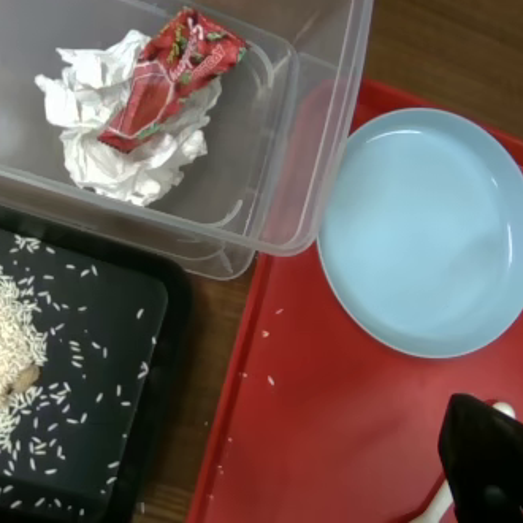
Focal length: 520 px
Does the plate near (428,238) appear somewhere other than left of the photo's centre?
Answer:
yes
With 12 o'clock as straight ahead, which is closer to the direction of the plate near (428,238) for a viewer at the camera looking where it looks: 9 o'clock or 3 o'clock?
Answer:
3 o'clock
